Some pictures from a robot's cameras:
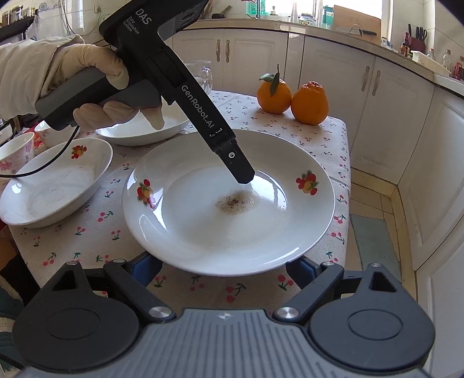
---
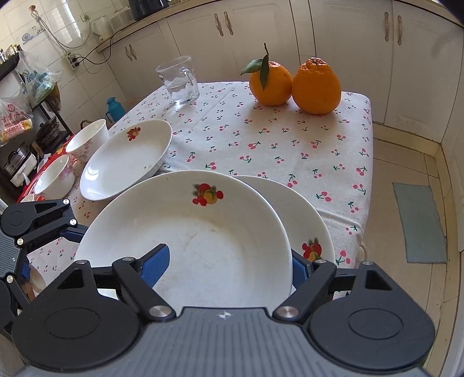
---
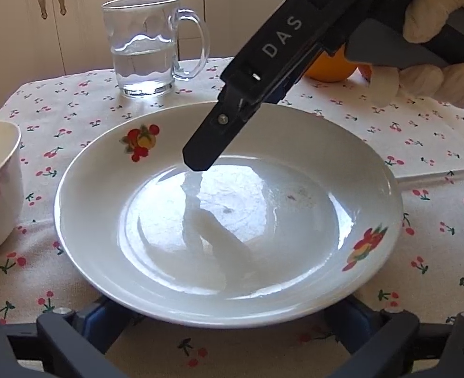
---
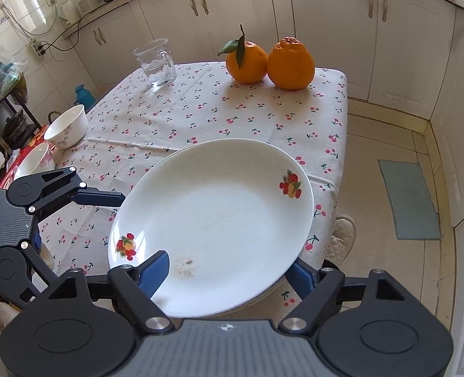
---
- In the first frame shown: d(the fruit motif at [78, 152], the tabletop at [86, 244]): 17.9 centimetres.
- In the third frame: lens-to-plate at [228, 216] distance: 19.2 centimetres.
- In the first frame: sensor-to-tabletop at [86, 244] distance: 17.6 centimetres.
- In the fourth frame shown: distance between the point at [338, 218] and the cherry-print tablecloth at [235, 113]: 42.9 centimetres.
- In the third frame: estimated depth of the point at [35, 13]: 86.7 centimetres.
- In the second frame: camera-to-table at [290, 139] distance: 29.0 centimetres.
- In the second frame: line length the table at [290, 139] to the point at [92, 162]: 34.5 centimetres.
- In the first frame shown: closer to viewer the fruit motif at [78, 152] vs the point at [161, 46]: The point at [161, 46].
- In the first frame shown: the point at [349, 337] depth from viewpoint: 4.2 centimetres.
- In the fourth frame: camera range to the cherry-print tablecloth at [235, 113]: 35.2 centimetres.
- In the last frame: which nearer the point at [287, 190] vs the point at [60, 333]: The point at [60, 333].
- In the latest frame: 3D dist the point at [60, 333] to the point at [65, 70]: 212.2 centimetres.
